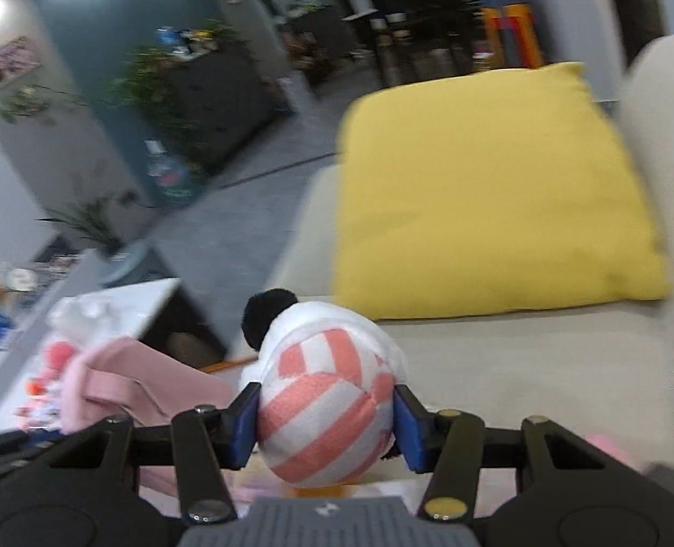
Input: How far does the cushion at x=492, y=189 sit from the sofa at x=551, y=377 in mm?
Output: The cushion at x=492, y=189 lies at a distance from the sofa at x=551, y=377 of about 224 millimeters.
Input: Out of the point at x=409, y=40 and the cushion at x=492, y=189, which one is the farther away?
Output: Of the point at x=409, y=40 and the cushion at x=492, y=189, the more remote from the camera is the point at x=409, y=40.
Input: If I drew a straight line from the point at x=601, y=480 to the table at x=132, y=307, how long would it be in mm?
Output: Between the point at x=601, y=480 and the table at x=132, y=307, the distance is 1027 millimeters.
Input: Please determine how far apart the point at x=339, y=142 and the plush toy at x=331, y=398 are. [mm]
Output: The point at x=339, y=142 and the plush toy at x=331, y=398 are 2454 millimeters apart.
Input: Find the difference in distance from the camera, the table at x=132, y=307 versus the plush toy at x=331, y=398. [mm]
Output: In this image, the table at x=132, y=307 is behind the plush toy at x=331, y=398 by roughly 798 millimeters.
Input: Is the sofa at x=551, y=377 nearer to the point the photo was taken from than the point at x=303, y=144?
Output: Yes.
